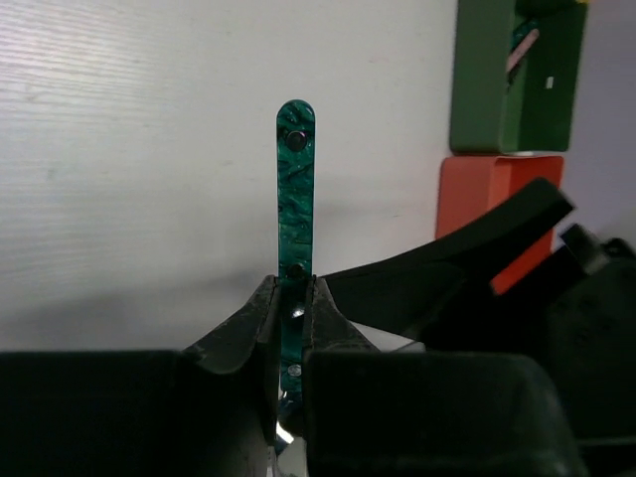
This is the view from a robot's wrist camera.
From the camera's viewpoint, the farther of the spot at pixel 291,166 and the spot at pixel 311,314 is the spot at pixel 291,166.
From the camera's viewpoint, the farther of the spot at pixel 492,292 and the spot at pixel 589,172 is the spot at pixel 589,172.
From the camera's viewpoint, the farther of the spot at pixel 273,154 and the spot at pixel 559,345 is the spot at pixel 273,154.
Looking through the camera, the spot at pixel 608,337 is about 128 mm away.
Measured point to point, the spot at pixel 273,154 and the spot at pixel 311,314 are 209 mm apart.
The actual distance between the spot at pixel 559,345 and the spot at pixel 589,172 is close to 610 mm.
